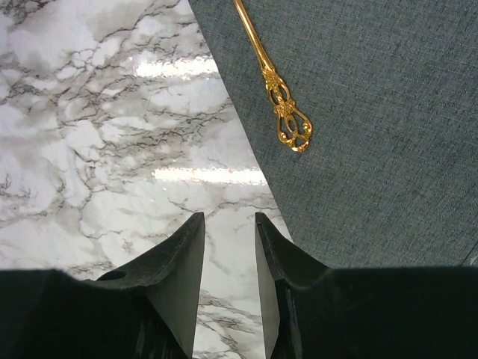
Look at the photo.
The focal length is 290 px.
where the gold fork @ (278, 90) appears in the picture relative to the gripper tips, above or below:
above
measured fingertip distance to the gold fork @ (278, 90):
11.0 centimeters
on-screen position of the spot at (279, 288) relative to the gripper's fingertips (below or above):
below
